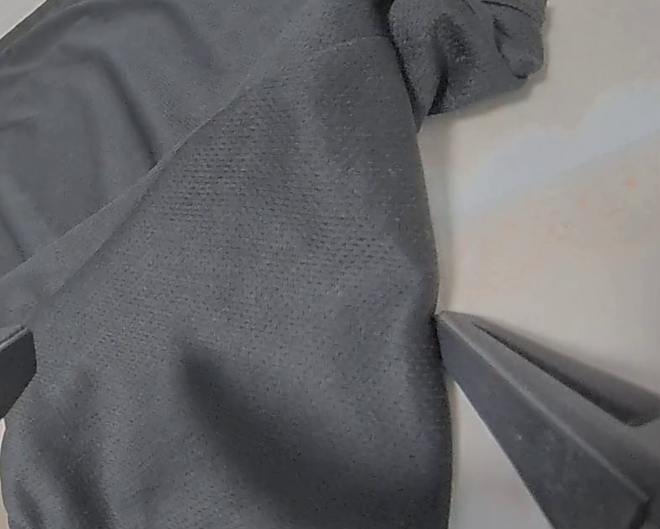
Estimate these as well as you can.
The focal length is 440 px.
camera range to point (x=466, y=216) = 109 mm
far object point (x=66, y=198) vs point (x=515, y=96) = point (x=66, y=198)
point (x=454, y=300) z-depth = 105 mm
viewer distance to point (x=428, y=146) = 119 mm
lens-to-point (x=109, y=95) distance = 197 mm
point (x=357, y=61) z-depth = 105 mm
